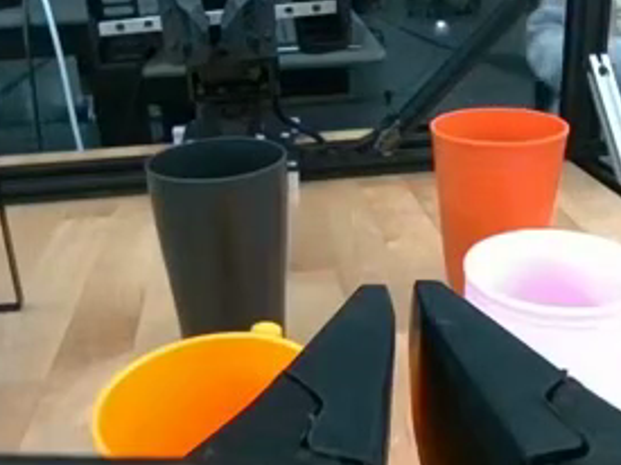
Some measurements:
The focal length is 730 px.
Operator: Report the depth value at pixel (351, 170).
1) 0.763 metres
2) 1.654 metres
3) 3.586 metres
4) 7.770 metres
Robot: 1
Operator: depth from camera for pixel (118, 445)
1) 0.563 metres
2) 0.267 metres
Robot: 2
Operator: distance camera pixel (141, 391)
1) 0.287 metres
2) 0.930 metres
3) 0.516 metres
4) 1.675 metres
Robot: 1
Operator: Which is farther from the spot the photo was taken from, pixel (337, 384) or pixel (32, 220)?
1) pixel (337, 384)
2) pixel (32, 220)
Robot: 2
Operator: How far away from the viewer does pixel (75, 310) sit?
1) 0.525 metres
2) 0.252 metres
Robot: 1
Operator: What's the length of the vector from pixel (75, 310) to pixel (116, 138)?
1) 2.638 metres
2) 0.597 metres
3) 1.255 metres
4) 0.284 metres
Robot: 2
